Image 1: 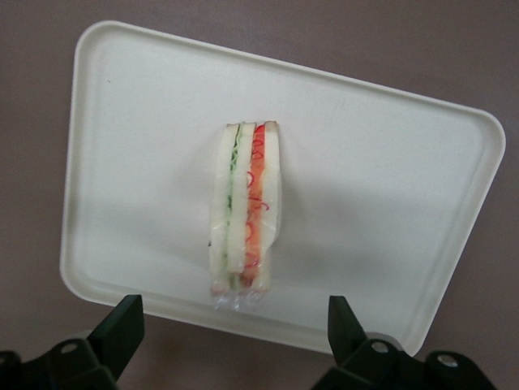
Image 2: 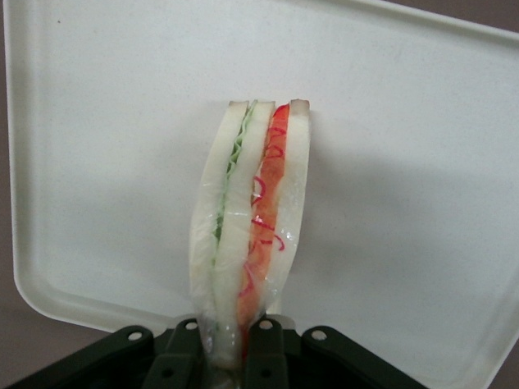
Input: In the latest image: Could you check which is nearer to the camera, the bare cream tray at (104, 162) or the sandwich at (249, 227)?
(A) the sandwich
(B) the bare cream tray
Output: A
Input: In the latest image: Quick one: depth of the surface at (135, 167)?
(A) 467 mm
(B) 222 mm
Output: B
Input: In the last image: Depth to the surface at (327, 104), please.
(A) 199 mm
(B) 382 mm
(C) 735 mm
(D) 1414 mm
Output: A
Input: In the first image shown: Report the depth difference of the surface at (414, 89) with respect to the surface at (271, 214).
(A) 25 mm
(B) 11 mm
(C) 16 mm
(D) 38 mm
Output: D
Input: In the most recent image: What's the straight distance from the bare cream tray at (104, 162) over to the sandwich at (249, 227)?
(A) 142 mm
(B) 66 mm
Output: A
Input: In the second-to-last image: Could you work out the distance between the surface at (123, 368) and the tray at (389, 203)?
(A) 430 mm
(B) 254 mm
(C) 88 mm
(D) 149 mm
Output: B
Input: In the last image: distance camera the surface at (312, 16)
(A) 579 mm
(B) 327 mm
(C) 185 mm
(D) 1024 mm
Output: C
